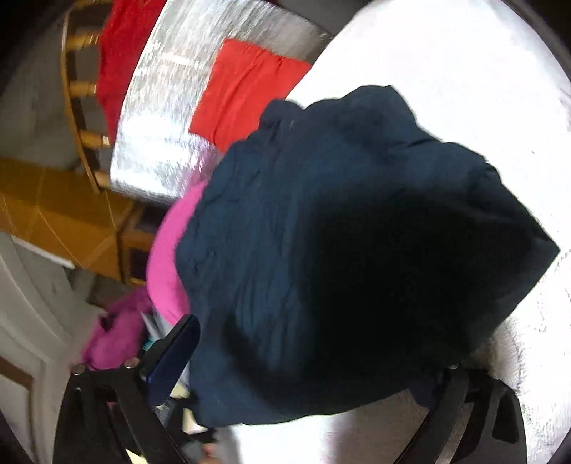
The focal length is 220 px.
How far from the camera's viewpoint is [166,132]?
26.39 inches

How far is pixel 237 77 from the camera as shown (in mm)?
487

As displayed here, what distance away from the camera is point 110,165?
2.245ft

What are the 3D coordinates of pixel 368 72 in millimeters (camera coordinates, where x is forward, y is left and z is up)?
(165, -84, 190)

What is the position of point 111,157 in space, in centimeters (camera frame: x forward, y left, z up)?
(65.7, 78.1, 41.2)

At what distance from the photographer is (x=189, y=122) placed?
2.205 ft

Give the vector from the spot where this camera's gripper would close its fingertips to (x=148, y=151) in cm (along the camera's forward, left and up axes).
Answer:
(57.4, 58.8, 45.2)

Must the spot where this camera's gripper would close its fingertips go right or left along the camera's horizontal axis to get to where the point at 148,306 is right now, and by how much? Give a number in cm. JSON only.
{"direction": "left", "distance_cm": 59.0}

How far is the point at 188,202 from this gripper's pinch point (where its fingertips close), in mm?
442

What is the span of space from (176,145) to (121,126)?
277 mm

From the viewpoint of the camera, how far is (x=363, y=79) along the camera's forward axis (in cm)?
17.2

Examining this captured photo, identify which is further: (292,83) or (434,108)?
(292,83)

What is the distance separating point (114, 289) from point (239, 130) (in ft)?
14.773

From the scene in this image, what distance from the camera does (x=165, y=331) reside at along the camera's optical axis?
0.683 metres

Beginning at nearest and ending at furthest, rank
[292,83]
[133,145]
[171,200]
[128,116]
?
[292,83], [128,116], [133,145], [171,200]

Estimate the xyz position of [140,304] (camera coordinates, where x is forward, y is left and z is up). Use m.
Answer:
(0.788, 0.658, -0.234)

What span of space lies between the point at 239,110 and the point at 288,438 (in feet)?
2.358

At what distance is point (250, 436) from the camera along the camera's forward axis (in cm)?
22.0

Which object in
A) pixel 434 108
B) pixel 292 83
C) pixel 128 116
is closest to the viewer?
pixel 434 108

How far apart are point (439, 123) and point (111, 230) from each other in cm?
108.9

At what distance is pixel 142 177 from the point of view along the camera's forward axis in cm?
77.9

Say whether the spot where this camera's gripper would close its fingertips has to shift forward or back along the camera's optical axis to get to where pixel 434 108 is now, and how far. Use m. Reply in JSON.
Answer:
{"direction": "back", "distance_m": 0.029}

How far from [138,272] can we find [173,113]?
772 millimetres

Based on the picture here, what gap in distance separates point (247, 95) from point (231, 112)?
7.9 centimetres

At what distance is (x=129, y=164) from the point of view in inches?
27.99

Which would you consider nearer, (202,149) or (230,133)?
(230,133)

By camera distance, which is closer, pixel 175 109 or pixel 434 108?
pixel 434 108
